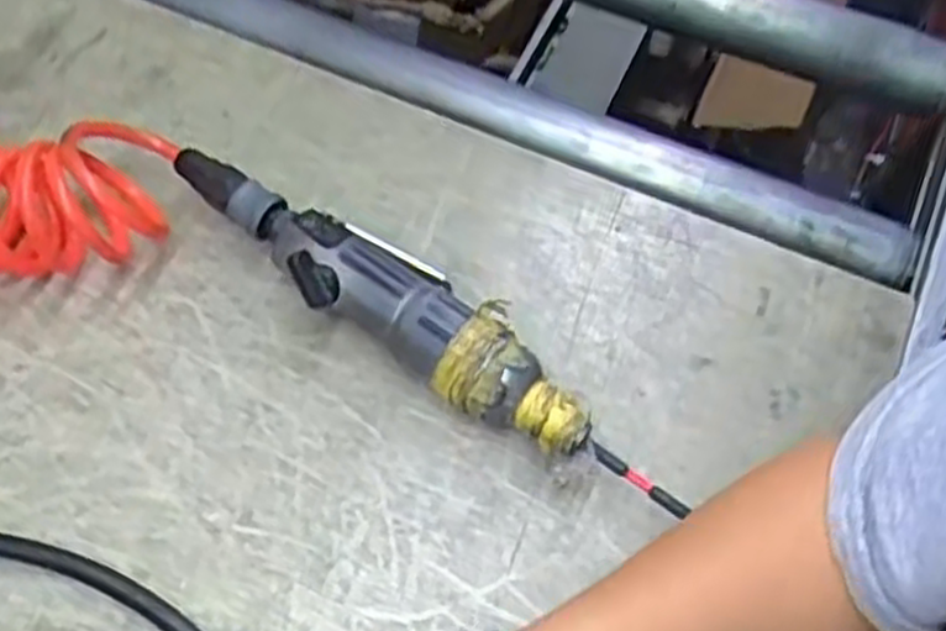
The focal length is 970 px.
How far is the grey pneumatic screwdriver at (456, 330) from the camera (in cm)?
47.3
